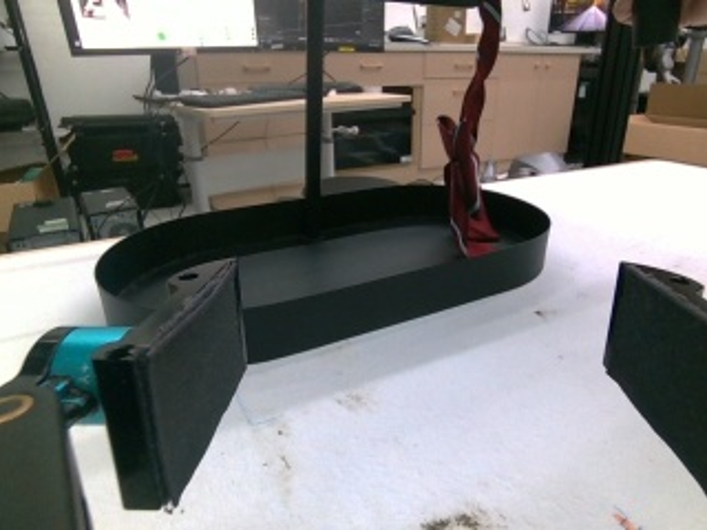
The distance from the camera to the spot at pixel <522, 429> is 18.8 centimetres.
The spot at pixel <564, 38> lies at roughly 292.1 centimetres from the camera.
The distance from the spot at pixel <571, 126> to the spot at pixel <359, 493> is 315.1 centimetres.
